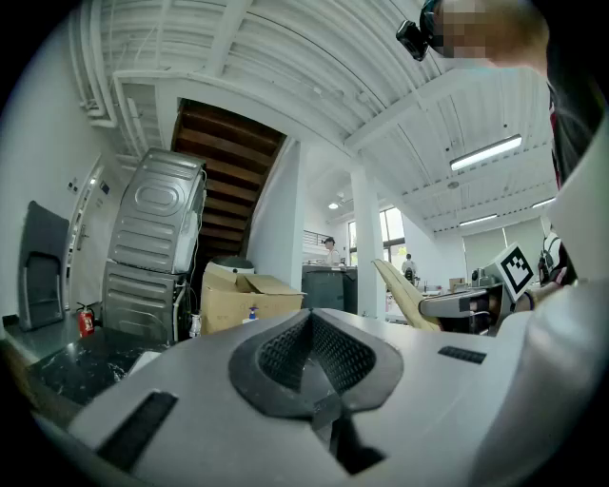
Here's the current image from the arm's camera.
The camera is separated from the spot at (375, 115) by 1.27 metres.
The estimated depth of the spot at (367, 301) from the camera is 1.39 metres.
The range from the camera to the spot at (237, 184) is 1.77 metres.
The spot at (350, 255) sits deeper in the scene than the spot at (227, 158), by 3.16 metres.
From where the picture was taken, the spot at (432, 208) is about 3.01 metres away.
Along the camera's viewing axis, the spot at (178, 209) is 0.74 metres out.
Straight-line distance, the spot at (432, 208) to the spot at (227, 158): 4.54 metres.
